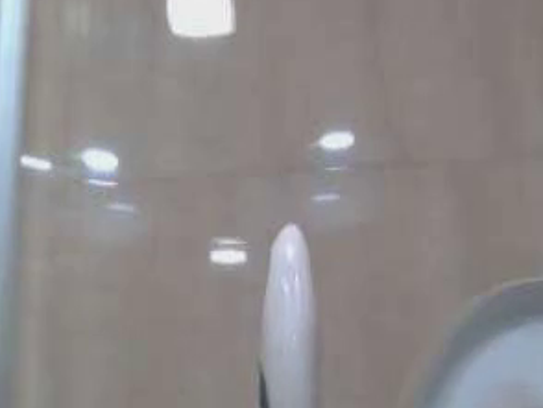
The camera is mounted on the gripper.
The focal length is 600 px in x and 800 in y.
Q: Point (167, 10) or point (338, 253), farther from camera?
A: Point (167, 10) lies farther out.
Q: Work out how far point (482, 34) is from the camera's viewpoint. (Unit: centimeters)
A: 82.7 cm, roughly.
Q: Need depth of point (361, 8) from the camera. (Unit: centimeters)
A: Around 84.3 cm.
Q: Camera-to-point (396, 150) range? (Unit: centimeters)
A: That's 78.4 cm.
Q: Depth to point (47, 91), please. (Unit: centimeters)
A: I'd estimate 81.8 cm.
Q: What distance is point (324, 39) from the camera at? (Unit: centimeters)
A: Roughly 83.1 cm from the viewpoint.
